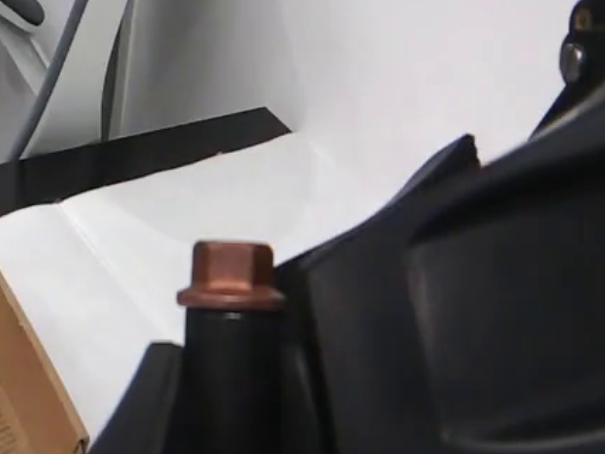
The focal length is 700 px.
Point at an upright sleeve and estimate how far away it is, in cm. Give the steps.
Pixel: (229, 413)
Endpoints: (181, 400), (279, 400)
Apparent span = 279 - 181 = 98 px
Actual span: about 1.4 cm
Distance from the camera = focal length * actual span / apparent span = 700 * 1.4 / 98 = 10.0 cm
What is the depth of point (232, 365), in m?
0.099
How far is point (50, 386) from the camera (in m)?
0.349
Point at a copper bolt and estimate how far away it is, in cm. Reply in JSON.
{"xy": [226, 273], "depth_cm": 10.5}
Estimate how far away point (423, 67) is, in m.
0.588
